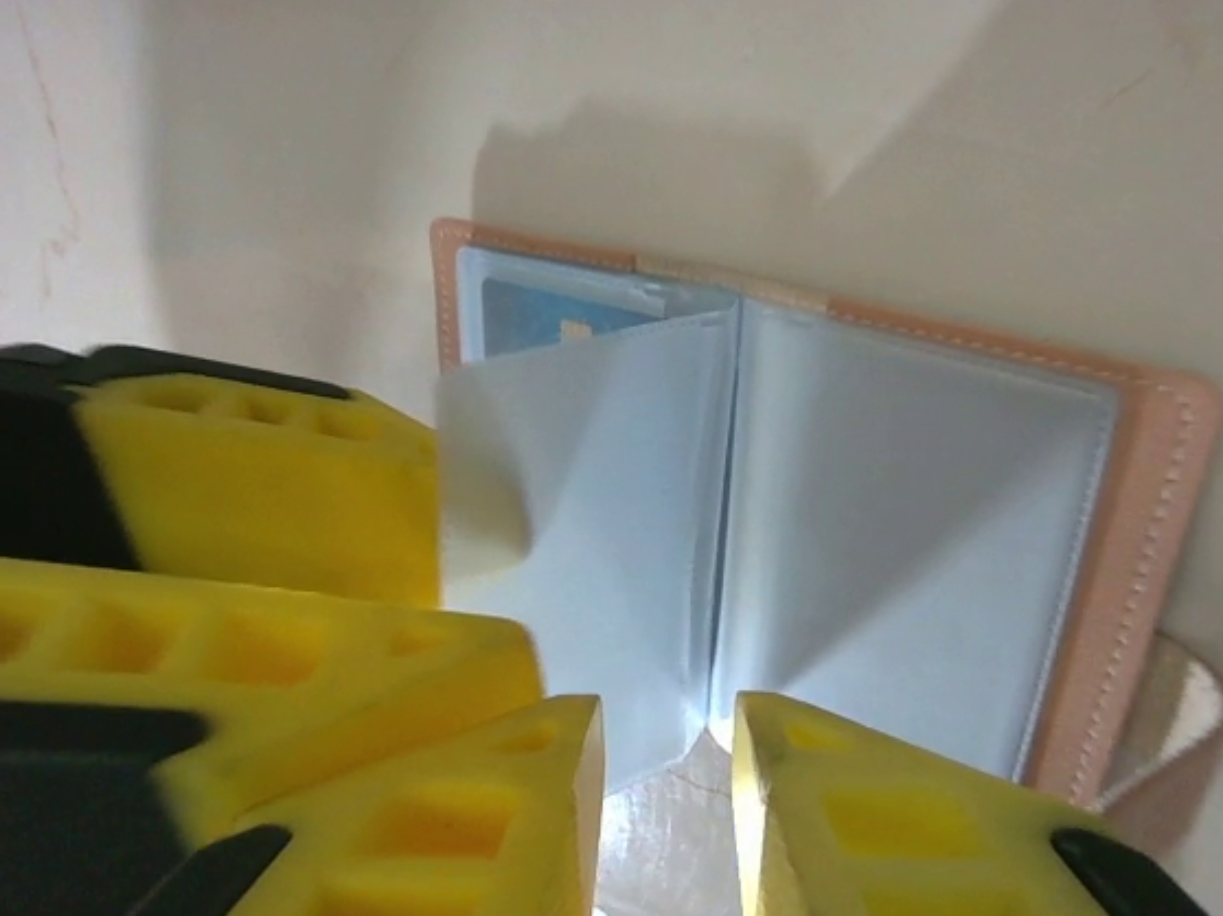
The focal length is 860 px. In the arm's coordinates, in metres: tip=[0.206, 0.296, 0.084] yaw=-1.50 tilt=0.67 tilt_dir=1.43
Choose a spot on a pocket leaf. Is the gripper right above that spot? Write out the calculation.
Pocket leaf: at (619, 540)
Going straight down, the gripper lands at: (909, 533)
Offset right in the image ~ -0.041 m
Offset up in the image ~ -0.004 m
Image right, in the arm's axes = (cos(yaw), sin(yaw)) = (cos(-1.50), sin(-1.50)) = (0.071, -0.997)
Image up, in the arm's axes = (-sin(yaw), cos(yaw)) = (0.997, 0.071)
Move = offset right * image right + offset up * image up = -0.041 * (0.071, -0.997) + (-0.004) * (0.997, 0.071) = (-0.007, 0.041) m
New position = tip + move = (0.206, 0.296) + (-0.007, 0.041) = (0.199, 0.337) m
Distance to move = sqrt((-0.007)**2 + 0.041**2) = 0.042 m
Lined up (within 0.02 m)? 0.042 >= 0.02, so no
